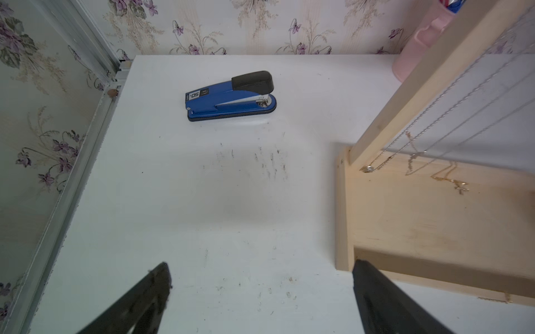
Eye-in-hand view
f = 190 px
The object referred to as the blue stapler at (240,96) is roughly 14 centimetres long.
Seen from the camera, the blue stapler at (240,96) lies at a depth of 30 centimetres.
